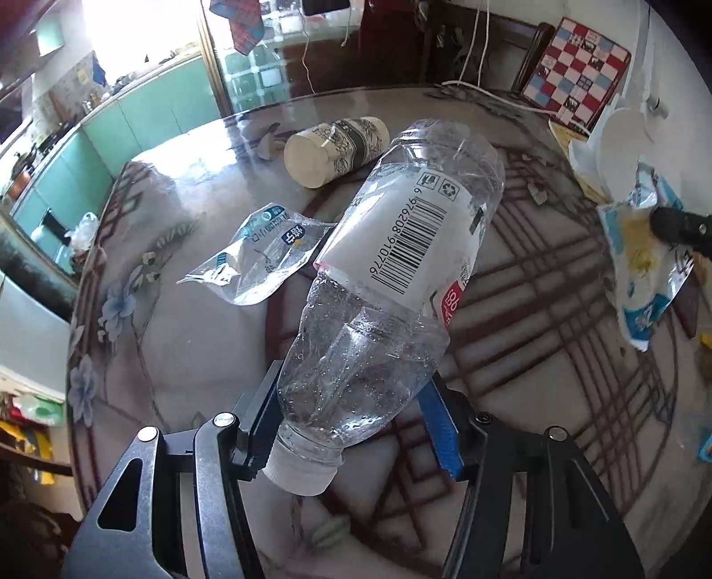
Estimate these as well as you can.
Q: So which is further, the spot at pixel (301, 416) or the spot at pixel (345, 471)?
A: The spot at pixel (345, 471)
Q: How far is the spot at pixel (321, 307) to the spot at pixel (470, 101)?
A: 45.8 cm
Q: What depth would a depth sensor at the camera report for the spot at pixel (149, 368)?
A: 16.0 cm
Q: Of the two, the spot at pixel (470, 101) and the spot at pixel (312, 148), which one is farther back?
A: The spot at pixel (470, 101)
Q: Range to the spot at pixel (324, 60)?
A: 64.2 cm
Q: How far away does the spot at pixel (321, 307) sit from the point where this was shot?
A: 9.7 cm
